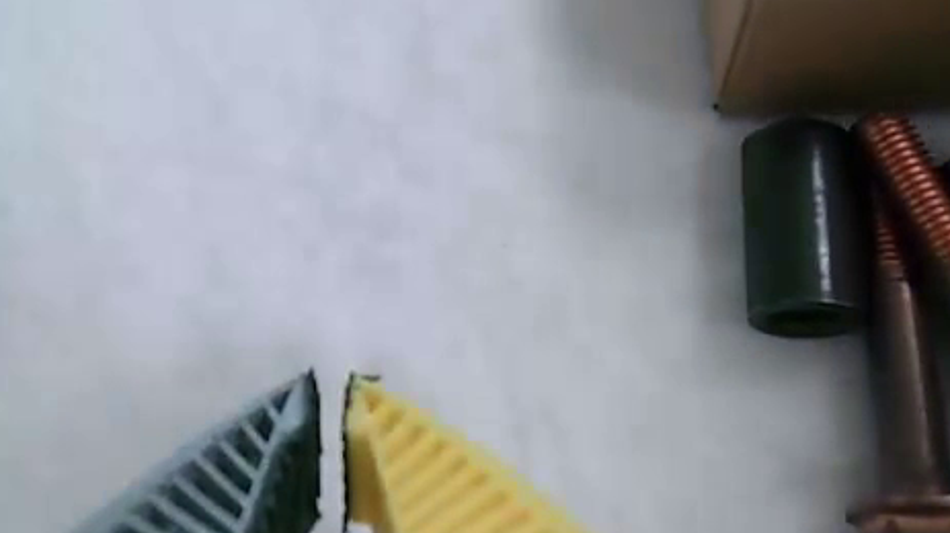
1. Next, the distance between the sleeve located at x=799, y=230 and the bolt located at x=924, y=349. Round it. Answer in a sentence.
The distance from the sleeve located at x=799, y=230 to the bolt located at x=924, y=349 is 3 centimeters.
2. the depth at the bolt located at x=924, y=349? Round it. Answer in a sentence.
From the lens, the bolt located at x=924, y=349 is about 16 centimeters away.
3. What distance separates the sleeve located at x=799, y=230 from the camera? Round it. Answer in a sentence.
The distance from the camera to the sleeve located at x=799, y=230 is 17 centimeters.
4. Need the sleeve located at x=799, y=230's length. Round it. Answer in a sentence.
In the real world, the longest dimension of the sleeve located at x=799, y=230 is about 4 centimeters.
